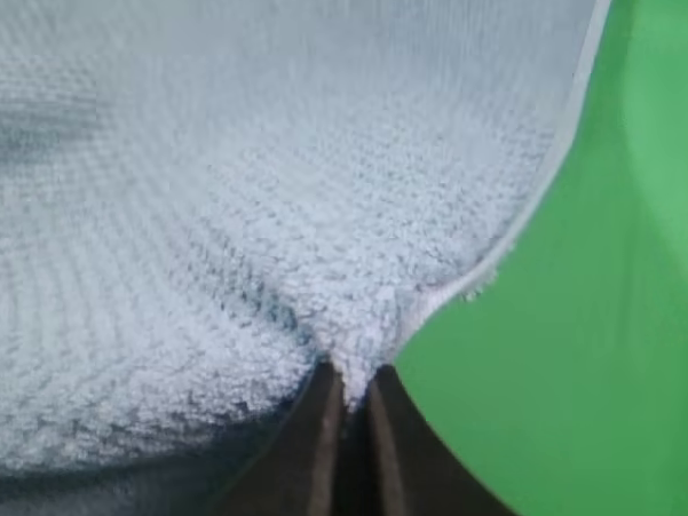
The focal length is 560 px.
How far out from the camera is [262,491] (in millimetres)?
73

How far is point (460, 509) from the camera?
70mm

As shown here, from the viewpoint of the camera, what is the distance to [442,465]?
8.1 cm

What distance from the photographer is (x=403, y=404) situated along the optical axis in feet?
0.32

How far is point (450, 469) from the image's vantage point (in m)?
0.08

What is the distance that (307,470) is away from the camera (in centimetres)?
7.8

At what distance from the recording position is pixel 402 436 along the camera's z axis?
87 mm

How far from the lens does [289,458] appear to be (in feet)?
0.27

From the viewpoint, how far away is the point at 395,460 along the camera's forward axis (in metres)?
0.08
